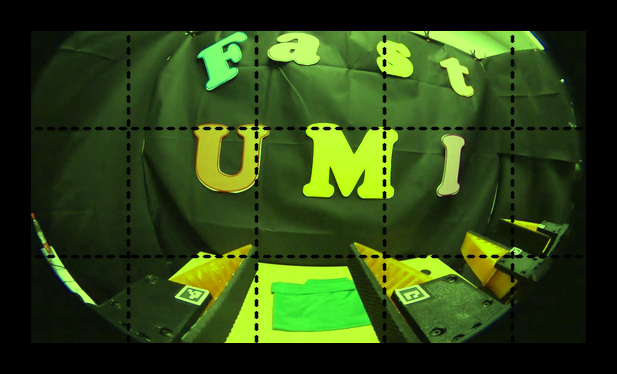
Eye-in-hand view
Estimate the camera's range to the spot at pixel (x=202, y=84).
Roughly 64.7 cm
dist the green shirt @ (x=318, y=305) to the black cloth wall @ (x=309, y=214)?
Roughly 37.6 cm
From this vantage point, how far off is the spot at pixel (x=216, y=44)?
Roughly 61.7 cm
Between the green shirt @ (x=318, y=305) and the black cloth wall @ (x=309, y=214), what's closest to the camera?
The green shirt
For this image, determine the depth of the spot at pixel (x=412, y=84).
Roughly 63.6 cm
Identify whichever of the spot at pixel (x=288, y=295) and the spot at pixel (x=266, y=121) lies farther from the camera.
The spot at pixel (x=266, y=121)
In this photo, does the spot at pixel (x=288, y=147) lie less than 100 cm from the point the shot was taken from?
Yes
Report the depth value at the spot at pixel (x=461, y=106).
Roughly 63.1 cm
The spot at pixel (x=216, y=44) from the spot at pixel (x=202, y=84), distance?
Roughly 29.8 cm
